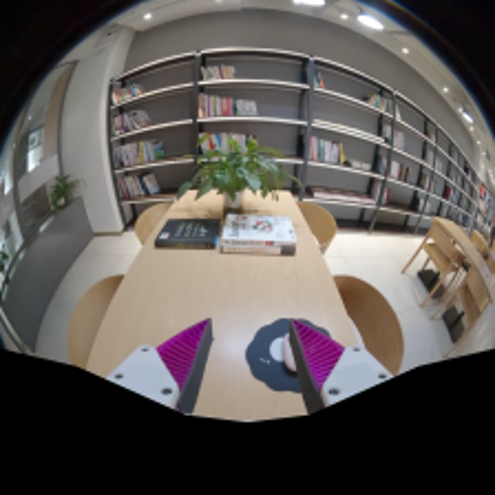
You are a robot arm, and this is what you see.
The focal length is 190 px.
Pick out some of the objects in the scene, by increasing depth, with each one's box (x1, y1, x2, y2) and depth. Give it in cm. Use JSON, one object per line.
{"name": "dark gray mouse pad", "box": [245, 318, 329, 393], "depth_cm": 38.4}
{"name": "wooden chair", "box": [334, 276, 404, 376], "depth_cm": 52.1}
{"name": "wooden desk", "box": [88, 192, 356, 420], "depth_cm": 52.7}
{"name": "green potted plant", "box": [177, 139, 303, 210], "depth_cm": 69.4}
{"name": "white book", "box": [221, 214, 296, 247], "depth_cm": 71.5}
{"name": "black book", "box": [155, 219, 221, 250], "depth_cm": 73.3}
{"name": "wooden chair", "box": [135, 203, 172, 243], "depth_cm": 99.1}
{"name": "wooden chair", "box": [298, 201, 338, 254], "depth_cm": 103.4}
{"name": "white book", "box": [243, 99, 259, 117], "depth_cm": 162.6}
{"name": "white book", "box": [144, 175, 159, 194], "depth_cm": 205.2}

